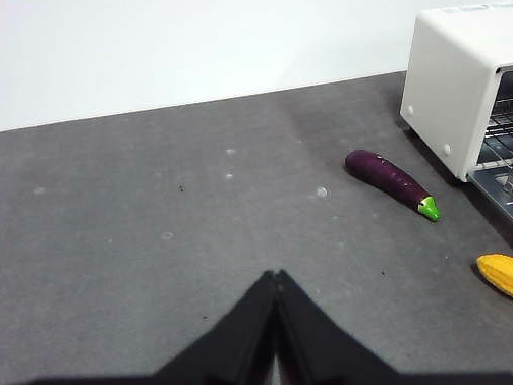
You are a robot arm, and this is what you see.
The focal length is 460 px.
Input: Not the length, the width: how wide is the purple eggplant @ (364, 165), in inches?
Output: I'd say 1.5 inches.
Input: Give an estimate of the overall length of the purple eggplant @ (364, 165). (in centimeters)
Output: Looks like 14.8 centimeters.
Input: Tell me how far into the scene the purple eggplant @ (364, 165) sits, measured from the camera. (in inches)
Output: Roughly 26.7 inches.
